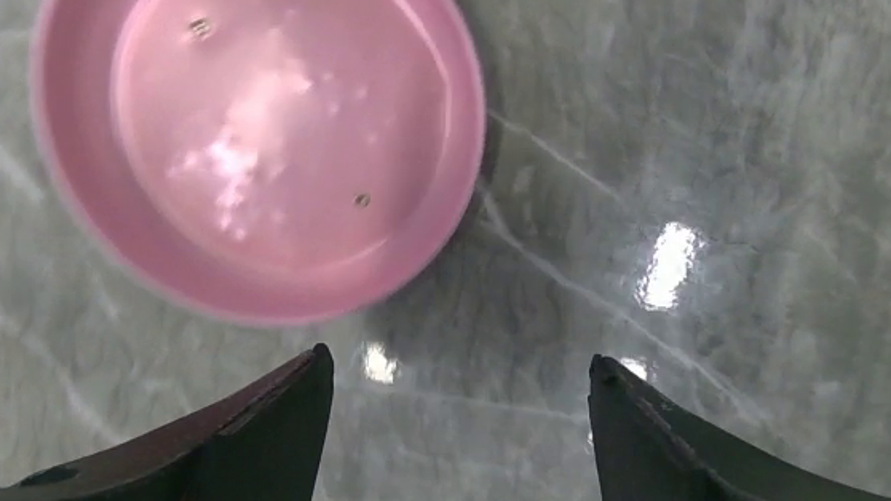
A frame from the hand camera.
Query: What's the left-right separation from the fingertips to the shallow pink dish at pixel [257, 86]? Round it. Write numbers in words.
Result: Six centimetres to the left.
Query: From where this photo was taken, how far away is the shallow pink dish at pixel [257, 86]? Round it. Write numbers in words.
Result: Eighteen centimetres.
